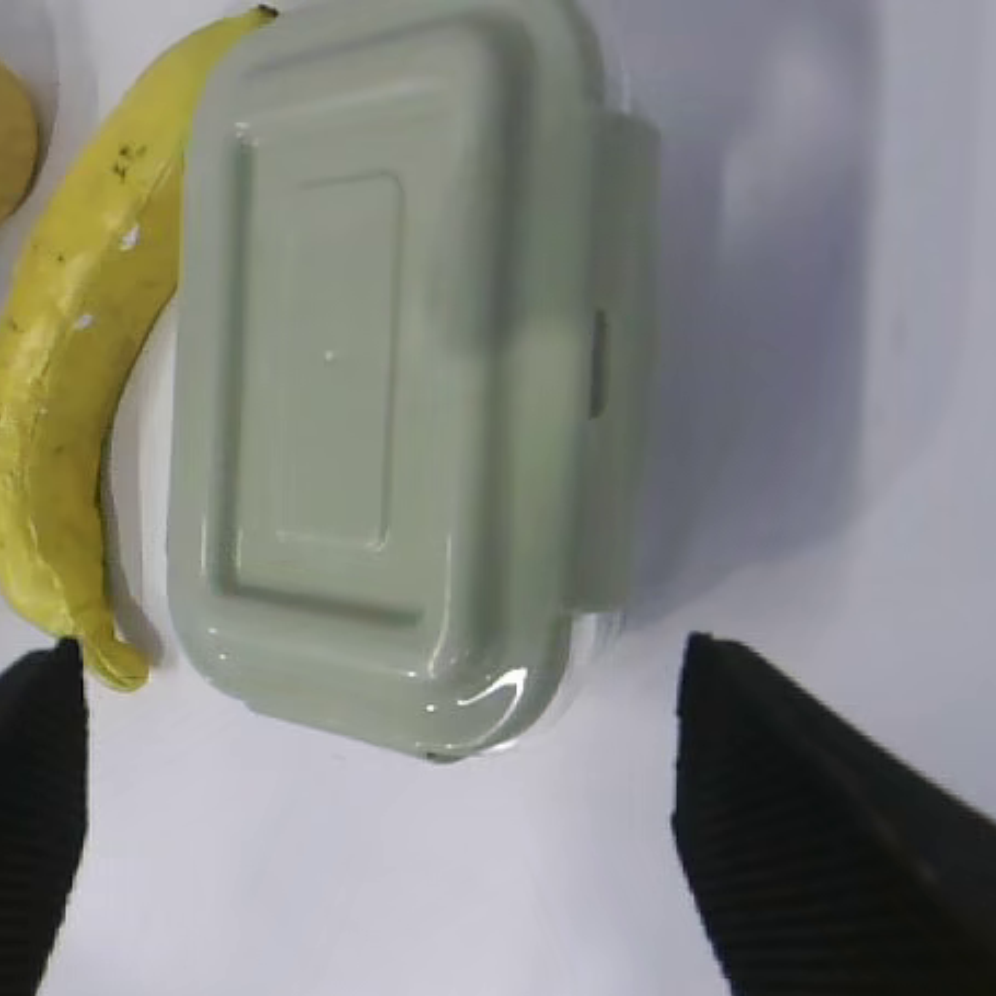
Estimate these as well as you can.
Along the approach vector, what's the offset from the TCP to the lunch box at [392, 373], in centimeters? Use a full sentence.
Projected onto the approach axis, the distance from the fingertips to the lunch box at [392, 373] comes to 8.6 cm.
